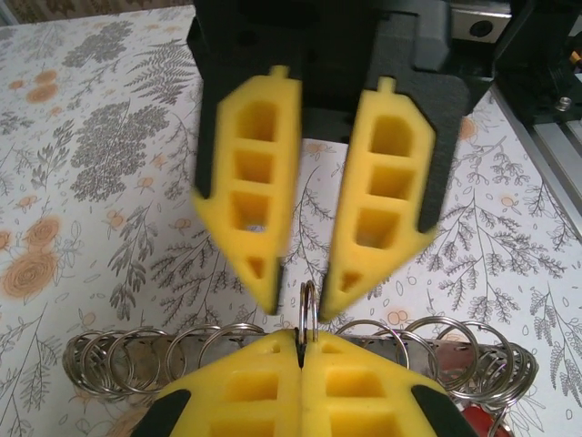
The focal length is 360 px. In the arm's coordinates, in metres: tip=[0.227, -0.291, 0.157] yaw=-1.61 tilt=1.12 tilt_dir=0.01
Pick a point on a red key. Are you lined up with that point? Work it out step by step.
Red key: at (482, 422)
Where the gripper would land, going straight down: (329, 427)
Gap right in the image ≈ 0.080 m
Gap up in the image ≈ -0.002 m
Image right, in the arm's axes = (cos(yaw), sin(yaw)) = (cos(-1.61), sin(-1.61)) = (-0.039, -0.999)
Image up, in the arm's axes = (-sin(yaw), cos(yaw)) = (0.999, -0.039)
Move = gap right * image right + gap up * image up = 0.080 * (-0.039, -0.999) + (-0.002) * (0.999, -0.039) = (-0.005, -0.080) m
New position = tip + move = (0.227, -0.291) + (-0.005, -0.080) = (0.222, -0.371) m
Length of the move = sqrt((-0.005)^2 + (-0.080)^2) = 0.080 m
Lined up (within 0.02 m)? 0.080 >= 0.02, so no
